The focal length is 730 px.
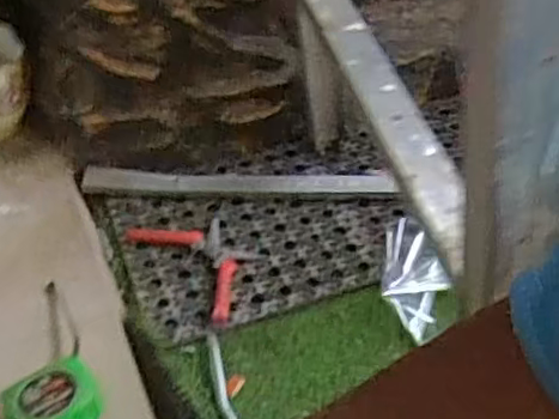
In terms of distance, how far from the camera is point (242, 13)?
98.3 cm

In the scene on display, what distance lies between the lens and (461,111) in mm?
1217

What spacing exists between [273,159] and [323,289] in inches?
11.05

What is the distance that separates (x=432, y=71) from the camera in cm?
123.7

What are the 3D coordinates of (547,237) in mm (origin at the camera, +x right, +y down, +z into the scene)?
(170, 18, 458)

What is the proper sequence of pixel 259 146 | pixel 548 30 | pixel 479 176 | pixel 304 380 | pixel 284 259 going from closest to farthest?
pixel 548 30 → pixel 479 176 → pixel 304 380 → pixel 284 259 → pixel 259 146

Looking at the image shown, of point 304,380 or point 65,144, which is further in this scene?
point 65,144

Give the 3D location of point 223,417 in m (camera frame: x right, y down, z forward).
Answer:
(-0.060, 0.223, 0.790)

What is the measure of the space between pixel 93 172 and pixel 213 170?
0.170m

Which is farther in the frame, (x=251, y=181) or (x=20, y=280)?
(x=251, y=181)

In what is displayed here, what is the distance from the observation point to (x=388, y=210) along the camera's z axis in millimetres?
1009

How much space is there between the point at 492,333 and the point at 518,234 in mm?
74

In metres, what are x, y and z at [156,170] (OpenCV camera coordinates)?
(-0.175, -0.055, 1.051)

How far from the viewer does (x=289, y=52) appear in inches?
40.93

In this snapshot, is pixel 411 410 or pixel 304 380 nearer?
pixel 411 410

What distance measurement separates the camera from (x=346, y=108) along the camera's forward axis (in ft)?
3.490

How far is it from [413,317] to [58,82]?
546 millimetres

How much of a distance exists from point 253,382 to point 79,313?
0.207m

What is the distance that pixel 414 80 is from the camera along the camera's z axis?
48.21 inches

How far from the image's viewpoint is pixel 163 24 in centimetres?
95.1

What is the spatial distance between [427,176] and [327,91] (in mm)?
441

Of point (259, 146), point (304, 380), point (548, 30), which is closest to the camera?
point (548, 30)

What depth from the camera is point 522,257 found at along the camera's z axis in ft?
1.530
